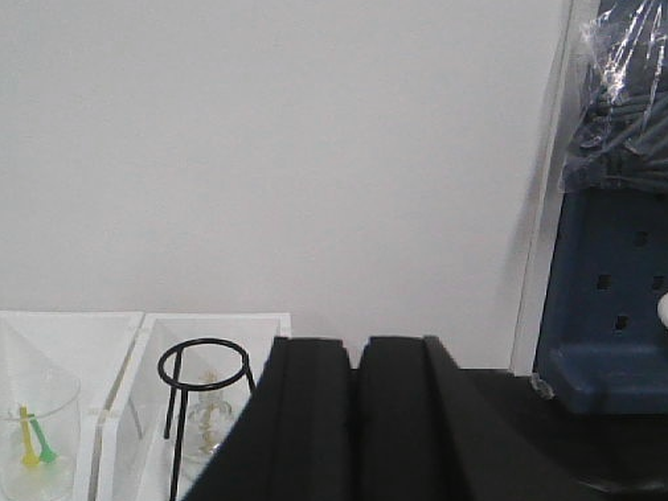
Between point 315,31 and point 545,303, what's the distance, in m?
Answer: It's about 0.429m.
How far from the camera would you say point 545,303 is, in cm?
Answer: The depth is 80.7cm.
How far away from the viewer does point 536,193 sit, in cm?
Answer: 76.6cm, roughly.
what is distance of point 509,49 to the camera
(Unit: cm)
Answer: Close to 69.9cm.
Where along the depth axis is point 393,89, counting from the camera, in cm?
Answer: Estimated at 70.8cm.
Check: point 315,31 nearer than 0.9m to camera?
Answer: yes
